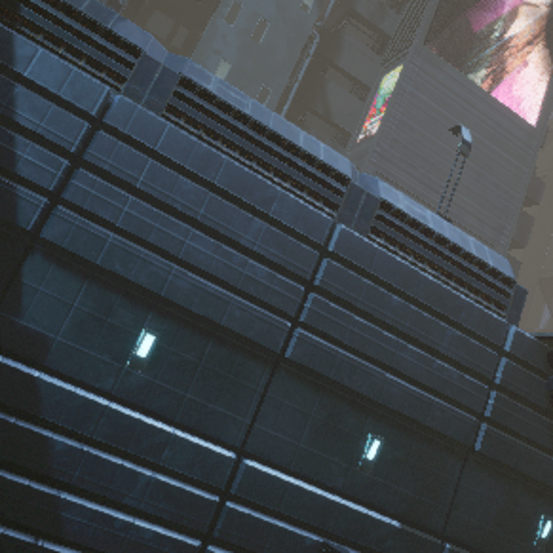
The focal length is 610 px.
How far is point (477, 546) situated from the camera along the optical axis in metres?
16.1

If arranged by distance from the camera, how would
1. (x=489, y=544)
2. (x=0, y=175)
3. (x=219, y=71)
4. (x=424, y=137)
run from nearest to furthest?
(x=0, y=175) → (x=489, y=544) → (x=219, y=71) → (x=424, y=137)

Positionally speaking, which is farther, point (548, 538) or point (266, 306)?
point (548, 538)

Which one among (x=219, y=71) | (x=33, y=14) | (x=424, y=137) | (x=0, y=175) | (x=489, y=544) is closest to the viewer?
(x=0, y=175)

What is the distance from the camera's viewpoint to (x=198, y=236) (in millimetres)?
13490

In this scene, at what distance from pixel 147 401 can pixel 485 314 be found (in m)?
9.31

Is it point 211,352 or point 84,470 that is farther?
point 211,352

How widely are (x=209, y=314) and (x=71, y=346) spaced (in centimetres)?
298

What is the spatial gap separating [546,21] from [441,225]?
93.8 feet

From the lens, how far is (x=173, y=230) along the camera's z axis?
43.5 feet

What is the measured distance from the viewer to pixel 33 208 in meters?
12.1

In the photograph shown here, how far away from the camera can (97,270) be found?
41.8 ft

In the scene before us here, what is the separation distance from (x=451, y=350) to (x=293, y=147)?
21.9 ft

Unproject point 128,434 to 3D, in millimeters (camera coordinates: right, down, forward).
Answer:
(-3063, 3220, 12544)

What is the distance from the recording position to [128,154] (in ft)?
42.6

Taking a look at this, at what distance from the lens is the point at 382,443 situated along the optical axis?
15.0 meters

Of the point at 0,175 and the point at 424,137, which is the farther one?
the point at 424,137

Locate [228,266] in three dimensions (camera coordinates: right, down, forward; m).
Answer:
(-1.09, -0.24, 13.73)

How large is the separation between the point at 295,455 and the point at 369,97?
23.4 meters

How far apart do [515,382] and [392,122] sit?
1649cm

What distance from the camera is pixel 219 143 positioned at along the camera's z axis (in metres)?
14.4

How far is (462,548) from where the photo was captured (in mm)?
16205

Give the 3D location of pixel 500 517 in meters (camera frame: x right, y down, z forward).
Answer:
(5.95, 6.39, 16.53)
